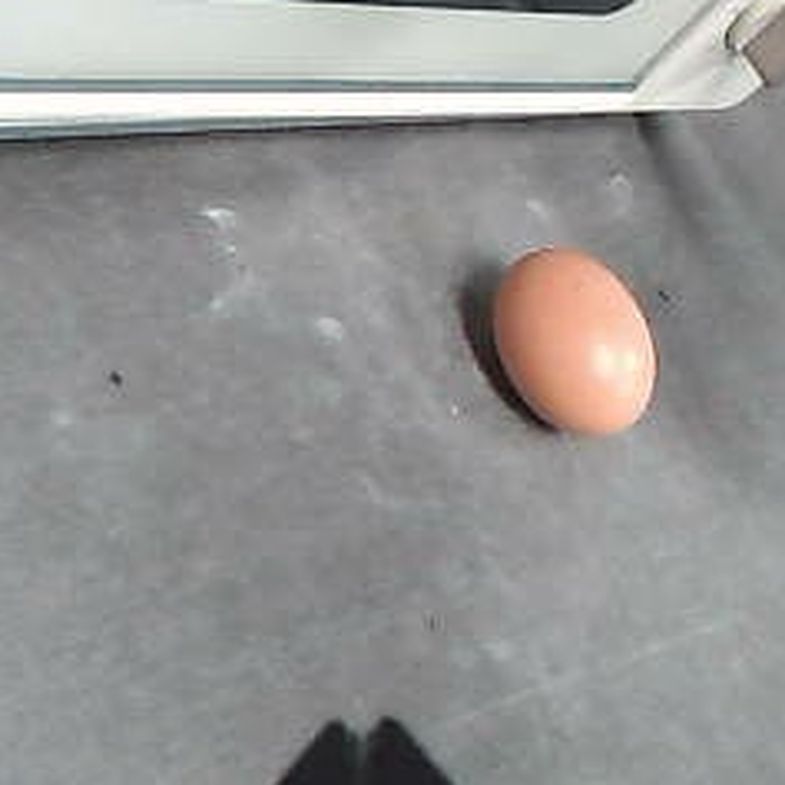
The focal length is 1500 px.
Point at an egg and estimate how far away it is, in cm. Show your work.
Location: (574, 332)
Edges: (574, 250), (574, 432)
Apparent size = 432 - 250 = 182 px
Physical size ≈ 5.7 cm
Depth = focal length × physical size / apparent size = 1500 × 5.7 / 182 = 47.0 cm
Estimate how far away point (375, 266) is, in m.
0.45
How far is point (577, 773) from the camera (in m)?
0.39
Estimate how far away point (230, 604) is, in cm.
36.3
